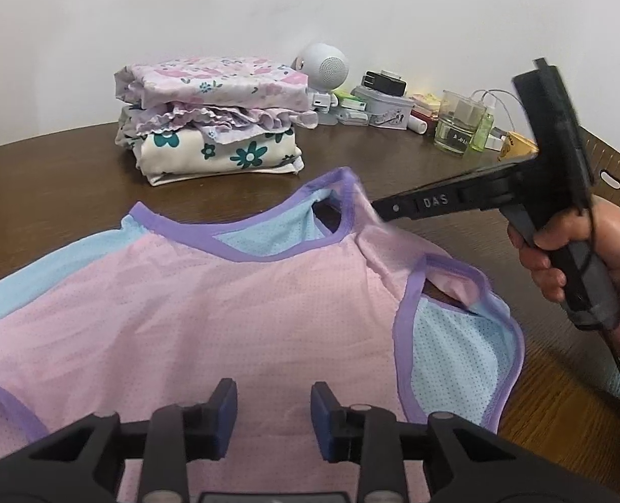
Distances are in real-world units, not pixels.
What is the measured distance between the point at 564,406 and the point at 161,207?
1.119ft

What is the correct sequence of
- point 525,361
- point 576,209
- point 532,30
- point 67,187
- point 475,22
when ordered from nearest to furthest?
point 576,209 < point 525,361 < point 67,187 < point 475,22 < point 532,30

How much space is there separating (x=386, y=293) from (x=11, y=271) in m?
0.256

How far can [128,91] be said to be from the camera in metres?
0.308

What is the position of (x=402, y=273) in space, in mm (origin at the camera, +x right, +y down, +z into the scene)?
(66, 15, 266)

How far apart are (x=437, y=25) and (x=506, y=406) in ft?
2.602

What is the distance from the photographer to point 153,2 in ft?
1.342

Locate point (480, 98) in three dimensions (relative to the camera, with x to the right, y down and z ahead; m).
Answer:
(0.468, -0.428, 0.905)

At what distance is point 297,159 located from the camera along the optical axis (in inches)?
15.34

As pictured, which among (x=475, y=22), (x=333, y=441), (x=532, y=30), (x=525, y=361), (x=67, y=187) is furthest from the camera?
(x=532, y=30)

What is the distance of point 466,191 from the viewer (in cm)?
21.9

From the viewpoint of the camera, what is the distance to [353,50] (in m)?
0.637

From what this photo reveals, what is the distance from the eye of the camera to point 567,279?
0.221m

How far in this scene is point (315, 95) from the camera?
0.590 metres

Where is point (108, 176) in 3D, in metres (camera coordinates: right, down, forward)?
(-0.191, -0.078, 0.324)

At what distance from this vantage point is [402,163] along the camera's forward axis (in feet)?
1.693

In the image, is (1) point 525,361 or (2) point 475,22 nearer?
(1) point 525,361

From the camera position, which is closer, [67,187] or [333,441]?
[333,441]

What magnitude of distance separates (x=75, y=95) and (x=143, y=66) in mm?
222

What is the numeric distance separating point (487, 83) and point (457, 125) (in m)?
0.399

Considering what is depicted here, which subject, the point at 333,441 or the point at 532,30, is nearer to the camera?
the point at 333,441

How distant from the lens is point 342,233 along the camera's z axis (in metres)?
0.290

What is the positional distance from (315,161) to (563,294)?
306 millimetres
